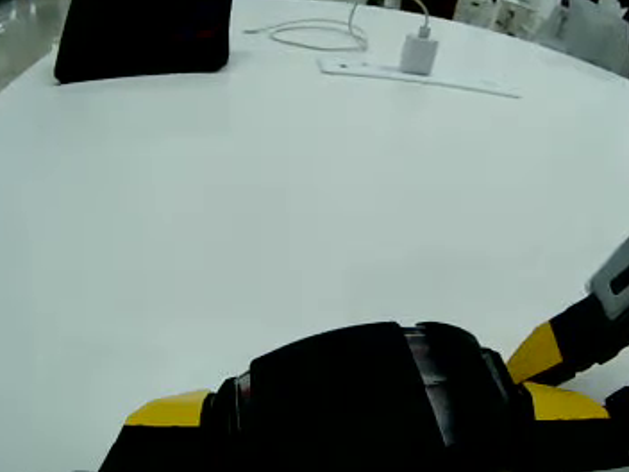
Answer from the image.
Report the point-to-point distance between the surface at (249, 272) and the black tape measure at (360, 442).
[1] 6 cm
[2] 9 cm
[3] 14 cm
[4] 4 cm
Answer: [3] 14 cm
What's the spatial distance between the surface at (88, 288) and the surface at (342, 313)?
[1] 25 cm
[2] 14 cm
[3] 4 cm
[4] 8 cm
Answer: [2] 14 cm
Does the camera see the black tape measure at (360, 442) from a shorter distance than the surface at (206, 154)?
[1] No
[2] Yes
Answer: [2] Yes
